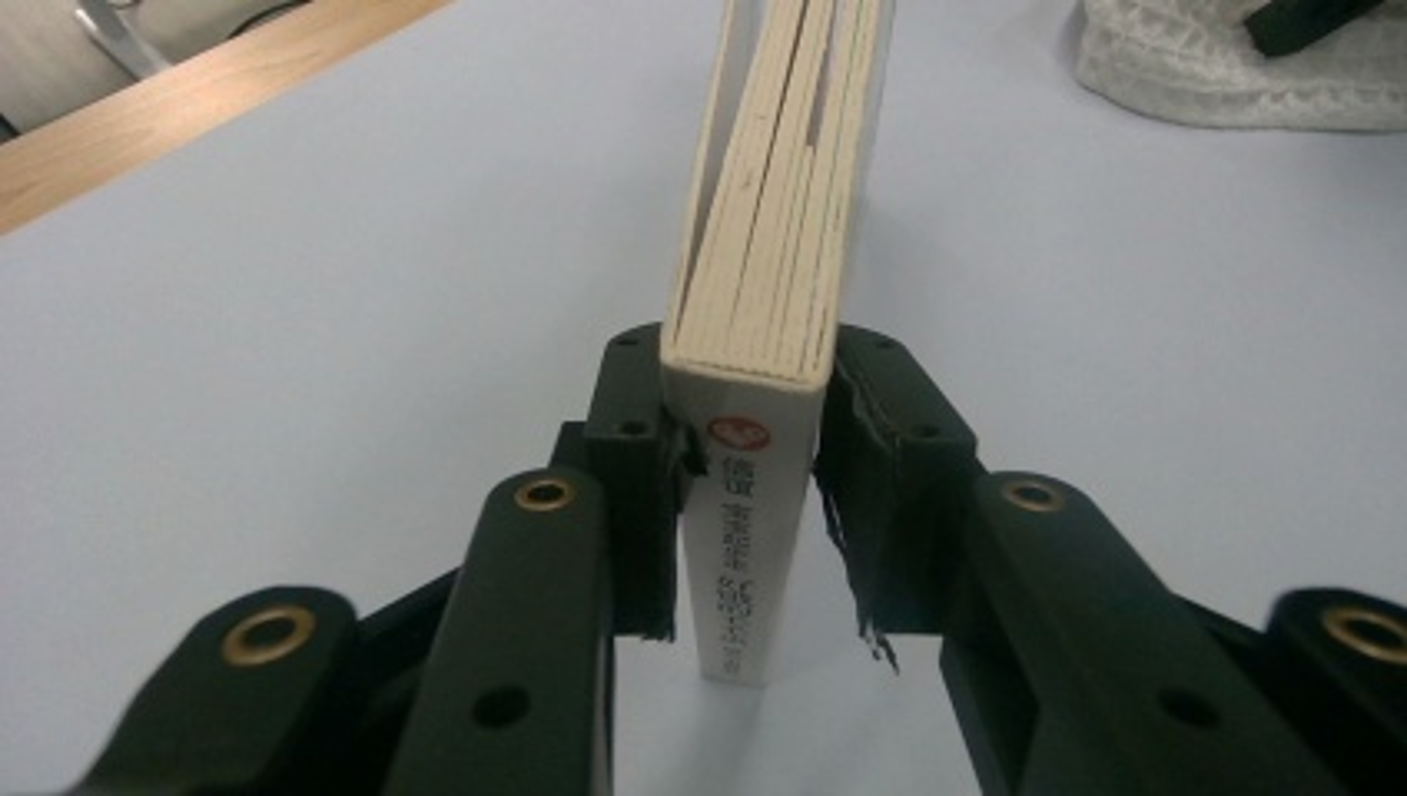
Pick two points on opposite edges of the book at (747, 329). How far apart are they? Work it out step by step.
Real span ≈ 1.9 cm
Opposite edges: (669, 315), (832, 345)
Span in the image = sqrt((832 - 669)^2 + (345 - 315)^2) = 166 px
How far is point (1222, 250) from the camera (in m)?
0.251
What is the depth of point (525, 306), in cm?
24.1
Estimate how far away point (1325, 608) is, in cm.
6.5
